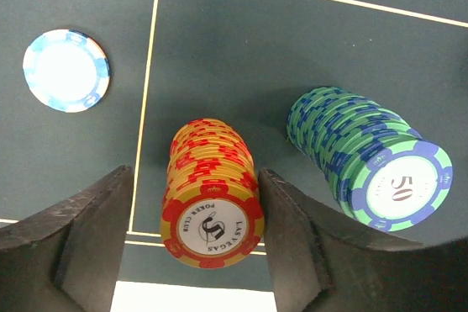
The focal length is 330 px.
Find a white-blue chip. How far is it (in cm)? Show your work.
Position in the image: (65, 66)
Edges: (35, 39), (97, 101)
Size in the image = √((97 − 35)² + (101 − 39)²) = 88 px
Actual size ≈ 4.0 cm
Depth = focal length × actual size ÷ size in the image = 330 × 4.0 ÷ 88 = 15.0 cm
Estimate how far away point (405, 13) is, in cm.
16.6
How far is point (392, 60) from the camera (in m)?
0.175
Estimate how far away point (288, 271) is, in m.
0.095
